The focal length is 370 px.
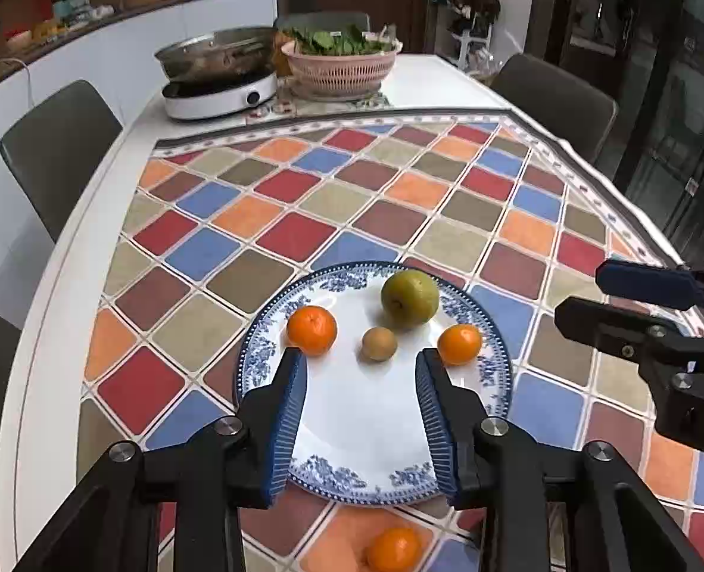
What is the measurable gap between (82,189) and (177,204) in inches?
15.75

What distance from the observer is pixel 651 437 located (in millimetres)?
228

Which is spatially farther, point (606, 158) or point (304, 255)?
point (606, 158)

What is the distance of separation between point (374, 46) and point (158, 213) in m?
0.56

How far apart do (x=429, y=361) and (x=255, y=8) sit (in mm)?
1884

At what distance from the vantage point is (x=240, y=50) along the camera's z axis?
518 mm

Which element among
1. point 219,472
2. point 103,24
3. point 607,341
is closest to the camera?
point 219,472

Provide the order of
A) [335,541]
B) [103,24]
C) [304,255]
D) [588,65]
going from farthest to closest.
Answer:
[588,65] > [103,24] > [304,255] > [335,541]

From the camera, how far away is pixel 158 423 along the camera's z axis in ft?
0.83

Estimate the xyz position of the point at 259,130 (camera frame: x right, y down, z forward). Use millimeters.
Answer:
(-164, -269, 586)

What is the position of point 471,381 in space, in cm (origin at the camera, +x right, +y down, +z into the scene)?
(9.5, 7.7, 27.6)

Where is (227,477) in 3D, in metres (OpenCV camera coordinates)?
(-0.027, 0.041, 0.068)

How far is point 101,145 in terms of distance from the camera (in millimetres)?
677

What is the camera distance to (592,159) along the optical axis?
580 mm

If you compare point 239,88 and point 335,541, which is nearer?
point 335,541

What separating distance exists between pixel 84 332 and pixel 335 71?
0.58 metres

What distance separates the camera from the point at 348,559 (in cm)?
19.4

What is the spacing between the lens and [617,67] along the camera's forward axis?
1054 millimetres

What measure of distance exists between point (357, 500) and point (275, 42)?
32.74 inches

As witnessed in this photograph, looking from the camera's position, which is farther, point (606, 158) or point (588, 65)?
point (588, 65)

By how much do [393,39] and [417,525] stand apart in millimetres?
1001

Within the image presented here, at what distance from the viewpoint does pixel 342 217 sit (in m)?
0.42

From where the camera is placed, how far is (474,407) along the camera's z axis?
0.297ft
